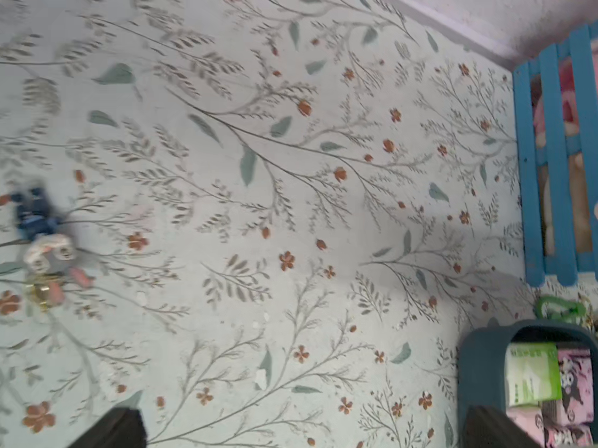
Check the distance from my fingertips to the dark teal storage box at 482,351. about 32.7 cm
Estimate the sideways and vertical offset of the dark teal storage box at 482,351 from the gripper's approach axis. right by 17.2 cm, down by 18.5 cm
